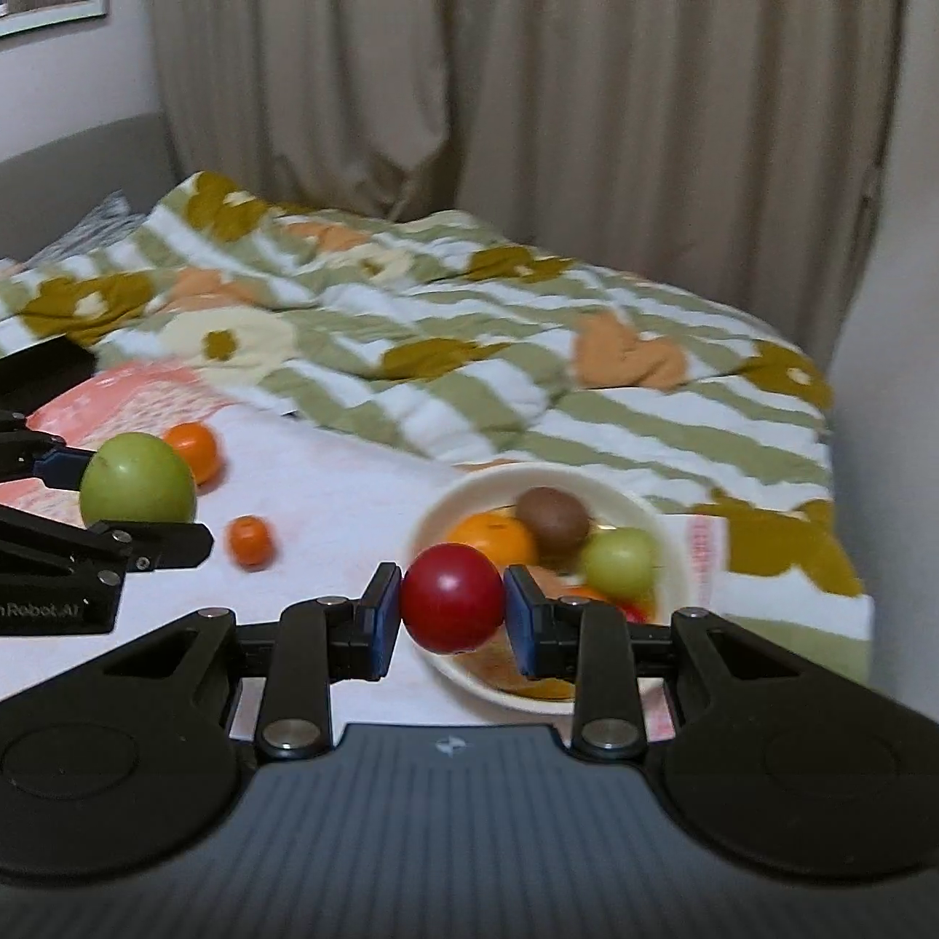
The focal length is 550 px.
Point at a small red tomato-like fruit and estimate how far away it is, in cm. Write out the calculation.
Position in the image: (450, 589)
Opposite edges: (452, 543), (452, 653)
Size in the image = 653 - 543 = 110 px
Real size ~ 2.8 cm
Depth = focal length * real size / size in the image = 550 * 2.8 / 110 = 14.0 cm
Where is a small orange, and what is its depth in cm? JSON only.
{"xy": [192, 442], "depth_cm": 40.8}
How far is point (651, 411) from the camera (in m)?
0.834
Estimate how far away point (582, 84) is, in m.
1.090
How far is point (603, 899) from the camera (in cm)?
3.2
